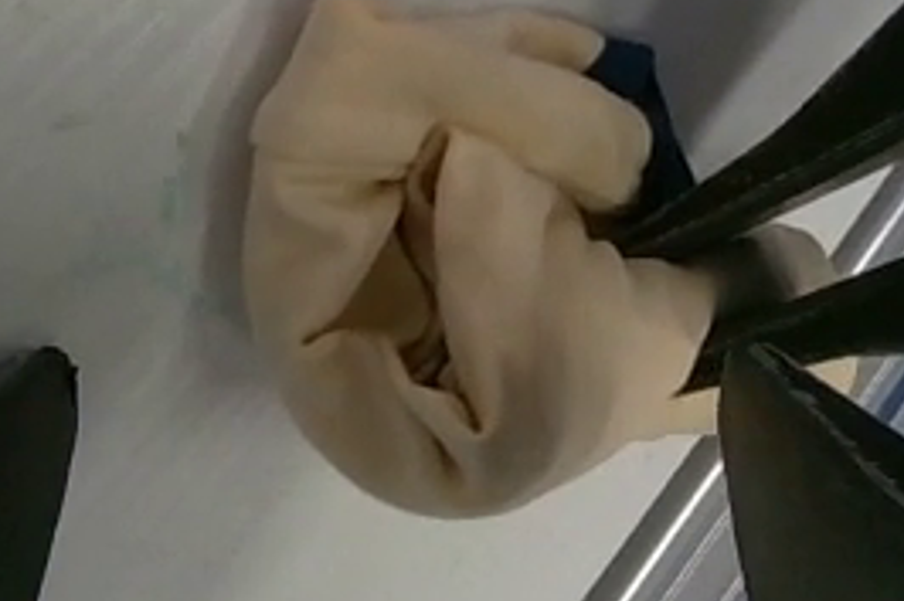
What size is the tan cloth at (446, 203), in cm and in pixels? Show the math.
Actual size ≈ 6.3 cm
Edges: (368, 1), (557, 485)
Apparent size = √((557 − 368)² + (485 − 1)²) = 520 px
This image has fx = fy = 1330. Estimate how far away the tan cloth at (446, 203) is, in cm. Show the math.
Depth = focal length × actual size / apparent size = 1330 × 6.3 / 520 = 16.1 cm
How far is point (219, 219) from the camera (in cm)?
16.0
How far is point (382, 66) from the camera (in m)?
0.156
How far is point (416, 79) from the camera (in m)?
0.159
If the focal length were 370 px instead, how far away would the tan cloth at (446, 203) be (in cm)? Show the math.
Depth = focal length × actual size / apparent size = 370 × 6.3 / 520 = 4.5 cm
